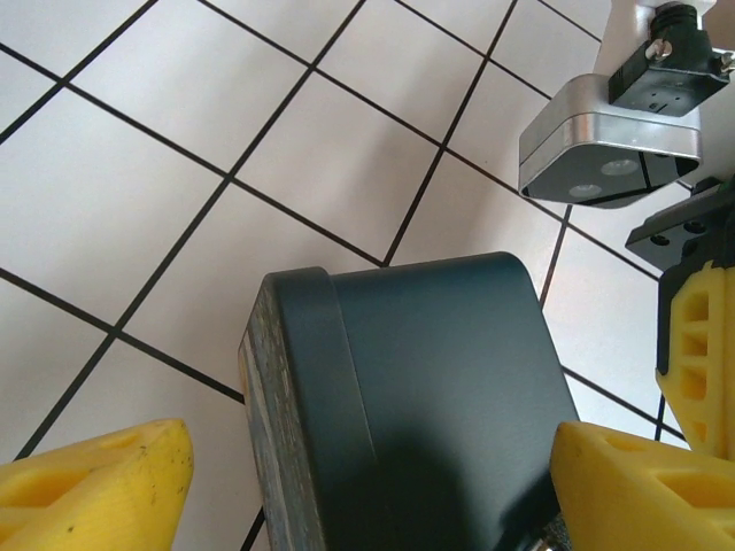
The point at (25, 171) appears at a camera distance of 0.221 metres.
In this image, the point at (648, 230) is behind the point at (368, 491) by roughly 0.079 metres.
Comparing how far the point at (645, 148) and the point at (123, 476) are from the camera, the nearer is the point at (123, 476).
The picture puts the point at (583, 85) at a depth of 0.127 metres.
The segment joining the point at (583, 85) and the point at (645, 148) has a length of 0.025 metres.
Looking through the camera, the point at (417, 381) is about 0.110 metres away.
